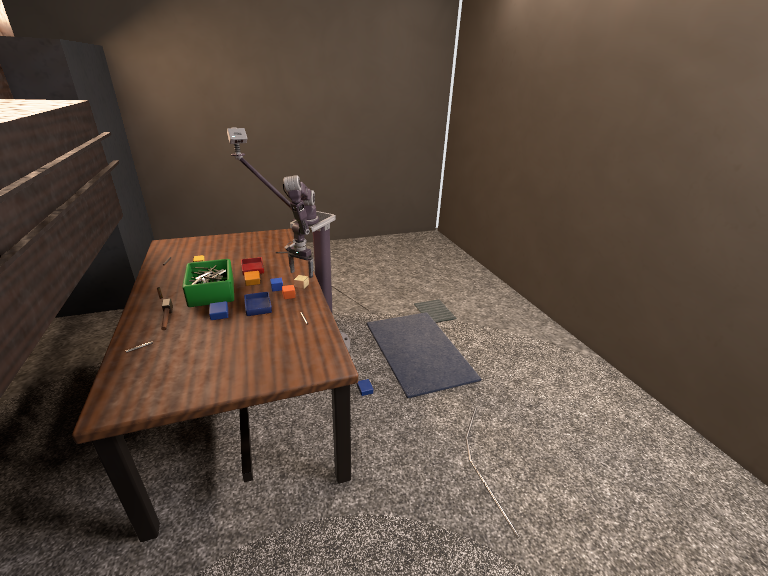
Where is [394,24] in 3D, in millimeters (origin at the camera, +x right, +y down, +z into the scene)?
(101, -2524, 3731)

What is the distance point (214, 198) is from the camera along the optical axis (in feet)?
12.862

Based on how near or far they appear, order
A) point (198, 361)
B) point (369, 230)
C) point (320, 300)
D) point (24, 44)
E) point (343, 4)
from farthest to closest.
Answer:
point (369, 230) > point (343, 4) > point (24, 44) > point (320, 300) > point (198, 361)

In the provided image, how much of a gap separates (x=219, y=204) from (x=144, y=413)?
3.050 meters

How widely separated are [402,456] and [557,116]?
2606 mm

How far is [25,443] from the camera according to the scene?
2.019m

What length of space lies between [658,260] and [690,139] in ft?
2.209

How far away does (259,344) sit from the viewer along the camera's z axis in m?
1.682

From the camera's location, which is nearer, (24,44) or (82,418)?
(82,418)

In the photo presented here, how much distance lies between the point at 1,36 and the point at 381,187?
122.87 inches

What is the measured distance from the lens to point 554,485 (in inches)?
75.35

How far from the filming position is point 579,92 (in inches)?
105.62

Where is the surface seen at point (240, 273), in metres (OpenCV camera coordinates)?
(-0.829, -0.084, 2.251)

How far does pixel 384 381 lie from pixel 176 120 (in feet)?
9.813

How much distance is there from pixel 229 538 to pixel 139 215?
292.3 cm

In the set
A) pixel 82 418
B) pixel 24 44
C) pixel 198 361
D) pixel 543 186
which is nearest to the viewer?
pixel 82 418

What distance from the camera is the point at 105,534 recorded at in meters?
1.644

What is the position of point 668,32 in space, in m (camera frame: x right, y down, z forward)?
(1.533, -1.377, 2.099)

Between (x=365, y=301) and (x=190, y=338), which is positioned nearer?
(x=190, y=338)

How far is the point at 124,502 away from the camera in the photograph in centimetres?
148.6

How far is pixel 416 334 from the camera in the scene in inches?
115.80

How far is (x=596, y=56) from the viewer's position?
2.523 metres

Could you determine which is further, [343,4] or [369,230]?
[369,230]
